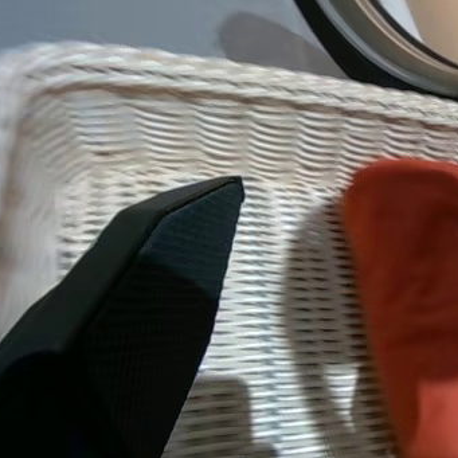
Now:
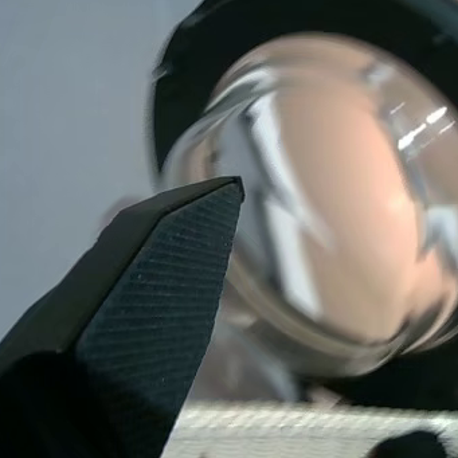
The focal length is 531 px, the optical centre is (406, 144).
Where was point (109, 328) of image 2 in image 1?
on the gripper
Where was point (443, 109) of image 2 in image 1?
out of view
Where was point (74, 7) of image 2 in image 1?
out of view
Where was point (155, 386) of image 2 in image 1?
on the gripper
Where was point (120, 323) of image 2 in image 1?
on the gripper
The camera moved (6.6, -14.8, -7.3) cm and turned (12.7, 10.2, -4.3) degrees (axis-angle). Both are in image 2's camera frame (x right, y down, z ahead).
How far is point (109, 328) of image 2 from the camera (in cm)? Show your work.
Same point in image 1: it moves with the camera, so can't triangulate
Depth ≈ 6.6 cm
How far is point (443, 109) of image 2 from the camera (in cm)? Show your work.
Same point in image 1: out of view, so can't triangulate
Depth ≈ 35.6 cm
